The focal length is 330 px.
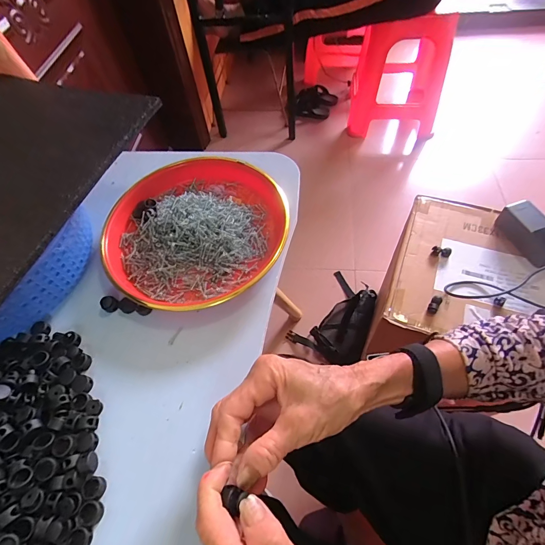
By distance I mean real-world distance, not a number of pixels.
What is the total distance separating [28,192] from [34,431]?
22.2cm

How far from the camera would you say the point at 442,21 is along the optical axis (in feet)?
4.08

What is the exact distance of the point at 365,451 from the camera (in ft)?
1.37

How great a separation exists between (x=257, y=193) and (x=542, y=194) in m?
1.63

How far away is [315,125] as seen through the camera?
1793 millimetres

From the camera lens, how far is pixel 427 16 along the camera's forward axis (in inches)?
48.33

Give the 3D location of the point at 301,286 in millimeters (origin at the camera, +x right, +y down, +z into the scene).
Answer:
(100, 50, 1150)

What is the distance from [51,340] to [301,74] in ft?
7.52

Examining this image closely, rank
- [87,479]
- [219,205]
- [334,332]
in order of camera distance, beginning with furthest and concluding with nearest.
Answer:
[334,332]
[219,205]
[87,479]

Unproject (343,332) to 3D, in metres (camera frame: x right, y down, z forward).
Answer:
(0.228, 0.193, 1.056)

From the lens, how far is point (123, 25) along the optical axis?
1.13 m

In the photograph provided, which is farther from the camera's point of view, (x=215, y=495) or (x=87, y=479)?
(x=87, y=479)

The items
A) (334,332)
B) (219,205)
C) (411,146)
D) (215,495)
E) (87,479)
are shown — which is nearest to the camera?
(215,495)

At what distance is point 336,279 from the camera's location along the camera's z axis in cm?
117.3

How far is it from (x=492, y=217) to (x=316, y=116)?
1372 mm

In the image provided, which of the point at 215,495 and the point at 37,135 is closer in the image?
the point at 215,495

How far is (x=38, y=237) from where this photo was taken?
28.3 cm

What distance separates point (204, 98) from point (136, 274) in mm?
1427

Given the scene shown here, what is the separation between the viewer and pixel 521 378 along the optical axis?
0.977ft

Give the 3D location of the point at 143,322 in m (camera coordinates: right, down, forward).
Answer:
(-0.142, 0.055, 0.359)

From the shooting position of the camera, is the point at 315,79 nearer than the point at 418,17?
No

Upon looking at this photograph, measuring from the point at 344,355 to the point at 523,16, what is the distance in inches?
95.07

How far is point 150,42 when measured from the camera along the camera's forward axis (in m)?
1.24
